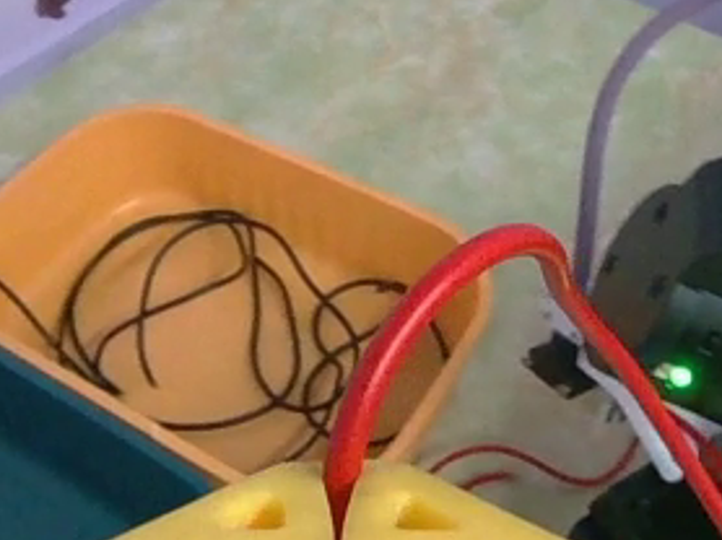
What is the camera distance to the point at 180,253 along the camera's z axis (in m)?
0.560

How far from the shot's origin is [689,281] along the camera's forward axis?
25.9 centimetres

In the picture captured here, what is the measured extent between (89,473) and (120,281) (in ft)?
0.402

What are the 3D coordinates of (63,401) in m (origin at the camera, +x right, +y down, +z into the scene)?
(-0.124, 0.054, 0.429)

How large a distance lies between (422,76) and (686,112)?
0.168 metres

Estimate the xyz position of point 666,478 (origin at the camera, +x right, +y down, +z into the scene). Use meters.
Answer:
(0.100, 0.067, 0.349)

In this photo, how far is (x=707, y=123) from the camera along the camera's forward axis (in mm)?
629

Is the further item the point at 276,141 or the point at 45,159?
the point at 276,141

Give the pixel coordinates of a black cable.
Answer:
(255,268)

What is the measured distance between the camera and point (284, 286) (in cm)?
53.9

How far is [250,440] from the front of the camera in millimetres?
487

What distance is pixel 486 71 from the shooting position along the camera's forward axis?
26.09 inches

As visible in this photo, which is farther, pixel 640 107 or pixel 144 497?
pixel 640 107

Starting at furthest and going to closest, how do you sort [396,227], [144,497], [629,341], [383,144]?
[383,144] > [396,227] > [144,497] > [629,341]

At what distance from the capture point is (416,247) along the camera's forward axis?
0.507 meters

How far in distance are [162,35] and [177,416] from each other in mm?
306

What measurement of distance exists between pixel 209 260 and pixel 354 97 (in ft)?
0.523

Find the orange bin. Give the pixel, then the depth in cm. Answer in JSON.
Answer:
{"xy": [55, 198], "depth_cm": 53.5}

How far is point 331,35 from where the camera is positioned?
68.8 centimetres

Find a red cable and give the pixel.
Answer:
(411, 310)
